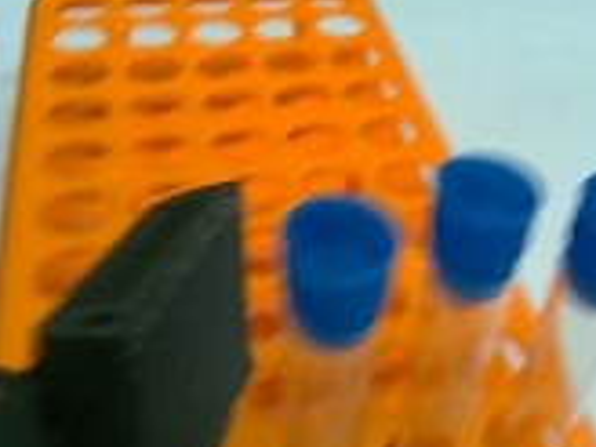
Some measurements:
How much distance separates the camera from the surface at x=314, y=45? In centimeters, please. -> 28.3 cm
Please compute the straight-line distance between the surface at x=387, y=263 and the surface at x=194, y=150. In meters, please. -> 0.141 m
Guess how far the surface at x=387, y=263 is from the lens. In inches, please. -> 4.1 in
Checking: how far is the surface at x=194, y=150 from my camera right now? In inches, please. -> 9.3 in
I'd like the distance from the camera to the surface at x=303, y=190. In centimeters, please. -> 22.5 cm
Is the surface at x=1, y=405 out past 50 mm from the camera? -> yes
